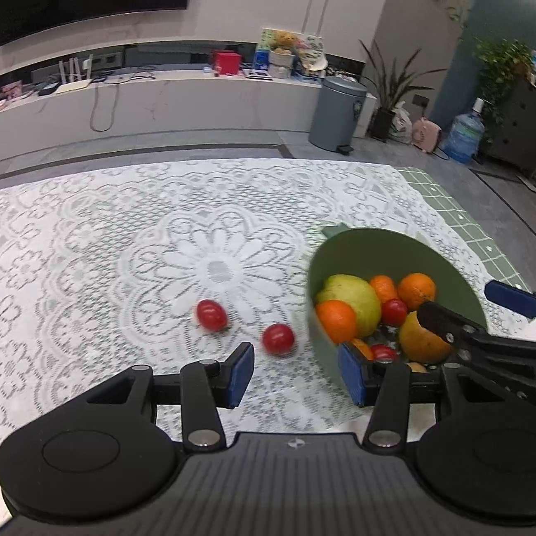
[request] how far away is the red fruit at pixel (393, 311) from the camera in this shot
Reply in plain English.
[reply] The red fruit at pixel (393, 311) lies at roughly 30.9 cm from the camera.
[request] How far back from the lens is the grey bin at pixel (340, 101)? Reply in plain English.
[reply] The grey bin at pixel (340, 101) has a depth from the camera of 141.5 cm.
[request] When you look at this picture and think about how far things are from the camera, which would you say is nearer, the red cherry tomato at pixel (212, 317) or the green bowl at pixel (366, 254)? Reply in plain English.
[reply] Between the red cherry tomato at pixel (212, 317) and the green bowl at pixel (366, 254), the one closer to the camera is the red cherry tomato.
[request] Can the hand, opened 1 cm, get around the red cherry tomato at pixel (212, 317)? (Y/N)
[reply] N
